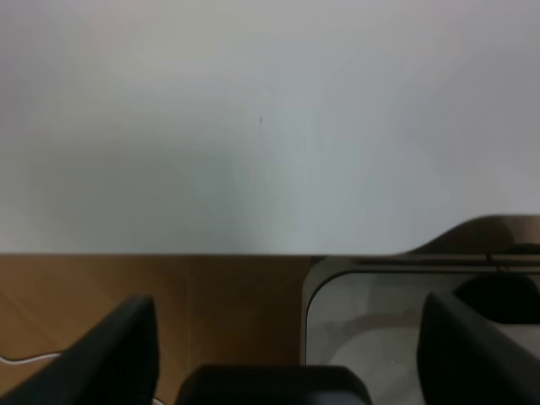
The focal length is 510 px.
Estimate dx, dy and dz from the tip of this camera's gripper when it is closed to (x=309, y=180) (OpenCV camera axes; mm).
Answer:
(17, -45, 176)

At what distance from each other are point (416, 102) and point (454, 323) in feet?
0.698

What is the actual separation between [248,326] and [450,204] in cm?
97.1

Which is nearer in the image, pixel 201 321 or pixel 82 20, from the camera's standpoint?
pixel 82 20

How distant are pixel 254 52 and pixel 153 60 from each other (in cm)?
5.6

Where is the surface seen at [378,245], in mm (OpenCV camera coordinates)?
(62, 24, 308)

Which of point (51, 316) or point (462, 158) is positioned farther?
point (51, 316)

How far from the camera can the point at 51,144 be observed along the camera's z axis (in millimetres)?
291

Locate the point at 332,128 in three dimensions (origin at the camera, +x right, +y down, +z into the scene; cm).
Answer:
(3.3, -4.4, 29.5)

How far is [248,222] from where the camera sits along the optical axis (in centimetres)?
30.3

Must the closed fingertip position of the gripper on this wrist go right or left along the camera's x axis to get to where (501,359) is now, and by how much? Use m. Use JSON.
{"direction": "right", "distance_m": 0.036}

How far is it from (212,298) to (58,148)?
3.098 feet

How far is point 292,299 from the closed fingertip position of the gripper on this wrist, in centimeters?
109.5

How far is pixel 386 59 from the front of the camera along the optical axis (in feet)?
0.949

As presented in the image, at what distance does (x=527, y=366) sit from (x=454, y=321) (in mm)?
18

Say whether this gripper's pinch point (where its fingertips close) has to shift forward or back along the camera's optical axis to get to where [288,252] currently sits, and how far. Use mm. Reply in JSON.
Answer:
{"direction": "forward", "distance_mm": 183}

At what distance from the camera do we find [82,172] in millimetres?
294

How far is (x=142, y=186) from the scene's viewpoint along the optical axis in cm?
29.7

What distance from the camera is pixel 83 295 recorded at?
3.946ft

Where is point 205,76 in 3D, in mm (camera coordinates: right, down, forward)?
(-39, -72, 287)

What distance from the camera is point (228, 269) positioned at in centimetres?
118.6

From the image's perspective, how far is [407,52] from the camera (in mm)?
289

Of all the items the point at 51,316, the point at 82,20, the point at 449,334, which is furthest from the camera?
the point at 51,316

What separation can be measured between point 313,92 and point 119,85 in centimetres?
10.8

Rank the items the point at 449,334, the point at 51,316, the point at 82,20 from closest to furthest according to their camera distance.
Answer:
1. the point at 449,334
2. the point at 82,20
3. the point at 51,316

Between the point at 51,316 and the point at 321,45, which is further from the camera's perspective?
the point at 51,316

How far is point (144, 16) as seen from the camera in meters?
0.280
